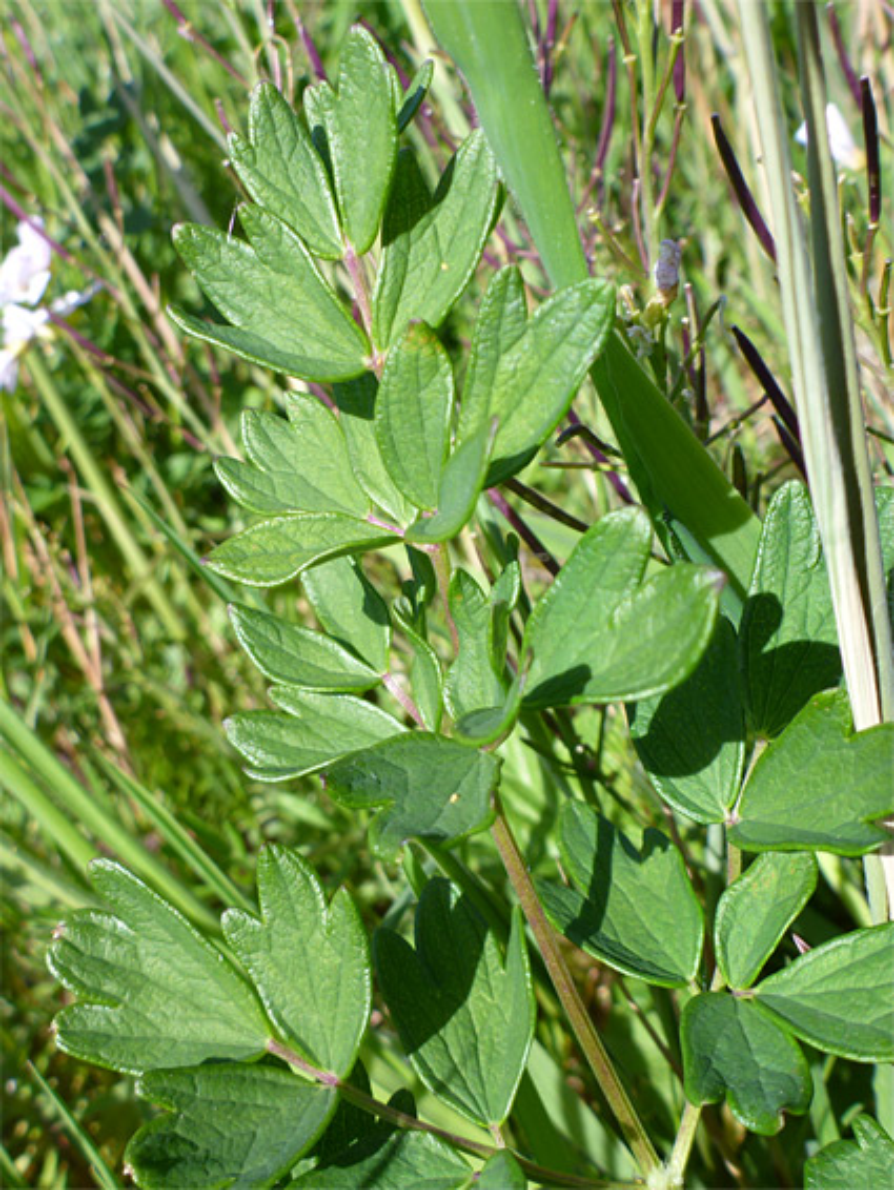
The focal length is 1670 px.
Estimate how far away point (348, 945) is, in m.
0.162
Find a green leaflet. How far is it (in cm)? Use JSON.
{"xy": [787, 617], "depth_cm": 17.0}
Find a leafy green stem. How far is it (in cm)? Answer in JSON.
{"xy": [571, 997], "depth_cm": 16.2}
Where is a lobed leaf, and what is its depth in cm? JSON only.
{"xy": [459, 1003], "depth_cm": 16.9}
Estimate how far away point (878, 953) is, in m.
0.153
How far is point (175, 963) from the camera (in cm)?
16.8
